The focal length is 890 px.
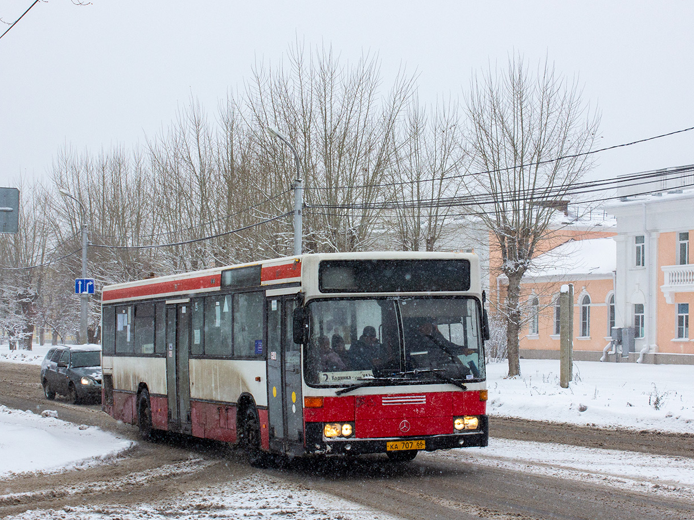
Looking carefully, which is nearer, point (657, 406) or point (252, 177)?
point (657, 406)

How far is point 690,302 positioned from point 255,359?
34185mm

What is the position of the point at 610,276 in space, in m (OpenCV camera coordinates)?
(13.94, 0.86, 47.81)

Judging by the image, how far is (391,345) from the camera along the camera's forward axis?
10.4 m

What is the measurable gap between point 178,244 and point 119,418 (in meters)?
23.1

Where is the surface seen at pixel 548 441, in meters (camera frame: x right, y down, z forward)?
(3.18, 2.88, 14.20)

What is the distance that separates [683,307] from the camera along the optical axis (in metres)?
42.1

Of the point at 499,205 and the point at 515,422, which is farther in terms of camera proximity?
the point at 499,205

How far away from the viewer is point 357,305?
413 inches

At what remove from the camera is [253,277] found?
1209 centimetres

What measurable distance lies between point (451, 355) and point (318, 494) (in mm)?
2335

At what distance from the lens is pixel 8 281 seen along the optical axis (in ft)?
220

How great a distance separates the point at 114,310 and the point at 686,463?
1097cm

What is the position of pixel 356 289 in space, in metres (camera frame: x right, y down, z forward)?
(0.11, 0.35, 10.53)

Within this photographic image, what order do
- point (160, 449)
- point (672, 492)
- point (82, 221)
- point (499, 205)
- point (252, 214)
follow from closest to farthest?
point (672, 492)
point (160, 449)
point (499, 205)
point (252, 214)
point (82, 221)

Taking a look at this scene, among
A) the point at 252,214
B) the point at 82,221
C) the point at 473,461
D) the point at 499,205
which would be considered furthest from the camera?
the point at 82,221

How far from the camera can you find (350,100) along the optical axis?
32.1m

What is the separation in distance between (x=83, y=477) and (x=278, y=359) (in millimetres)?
2842

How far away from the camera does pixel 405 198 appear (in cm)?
3158

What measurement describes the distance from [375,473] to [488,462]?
1.56 meters

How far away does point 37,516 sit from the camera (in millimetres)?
8115

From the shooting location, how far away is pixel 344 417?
1020 cm

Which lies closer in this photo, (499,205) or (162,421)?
(162,421)
